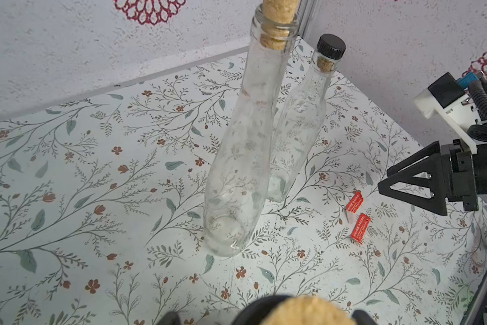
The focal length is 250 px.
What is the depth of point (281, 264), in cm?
39.9
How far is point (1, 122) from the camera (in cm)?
42.0
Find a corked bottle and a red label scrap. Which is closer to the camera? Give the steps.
Corked bottle: pixel (235, 194), depth ≈ 25.9 cm
Red label scrap: pixel (361, 225), depth ≈ 46.6 cm
Depths: 25.9 < 46.6
Closer to the camera: corked bottle
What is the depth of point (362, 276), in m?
0.417
